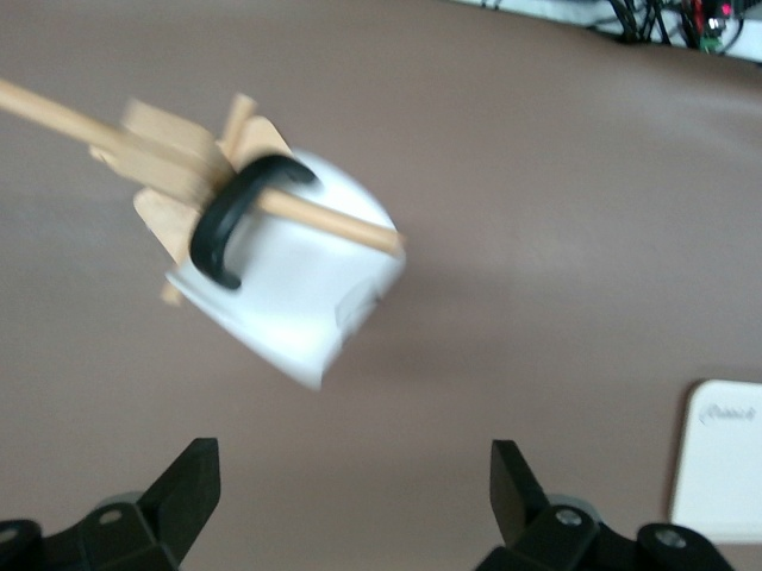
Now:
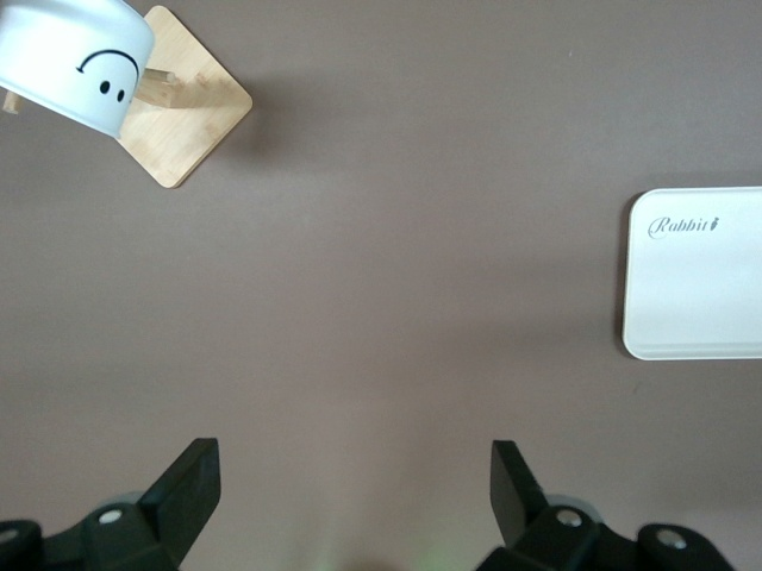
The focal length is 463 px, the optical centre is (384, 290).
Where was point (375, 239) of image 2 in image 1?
[456, 404]
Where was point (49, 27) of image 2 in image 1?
[336, 257]
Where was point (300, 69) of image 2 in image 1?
[407, 215]
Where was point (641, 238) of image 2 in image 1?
[694, 421]
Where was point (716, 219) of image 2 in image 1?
[751, 409]
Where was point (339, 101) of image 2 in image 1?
[443, 255]
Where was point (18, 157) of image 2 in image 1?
[26, 259]
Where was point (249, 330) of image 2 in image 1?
[298, 497]
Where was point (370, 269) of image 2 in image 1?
[447, 435]
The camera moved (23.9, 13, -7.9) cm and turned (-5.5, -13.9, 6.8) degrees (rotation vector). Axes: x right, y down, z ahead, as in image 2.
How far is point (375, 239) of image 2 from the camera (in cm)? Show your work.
Match in image 1: (456, 404)
Lens distortion: small
Corrected for the turn = (456, 404) rotated by (5.5, 13.9, -6.8) degrees = (587, 348)
Parallax in x = 587 - 375 = 212 px
Pixels from centre = 587 - 384 = 203 px
Depth = (focal length * move right - pixels from centre * move ahead) / parallax = (463 * 23.9 - 203 * (-7.9)) / 212 = (11065.7 - (-1603.7)) / 212 = 12669.4 / 212 = 59.8 cm
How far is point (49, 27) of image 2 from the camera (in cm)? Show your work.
Match in image 1: (336, 257)
Lens distortion: small
Corrected for the turn = (336, 257) rotated by (5.5, 13.9, -6.8) degrees = (442, 211)
Parallax in x = 442 - 49 = 393 px
Pixels from centre = 442 - 384 = 58 px
Depth = (focal length * move right - pixels from centre * move ahead) / parallax = (463 * 23.9 - 58 * (-7.9)) / 393 = (11065.7 - (-458.2)) / 393 = 11523.9 / 393 = 29.3 cm
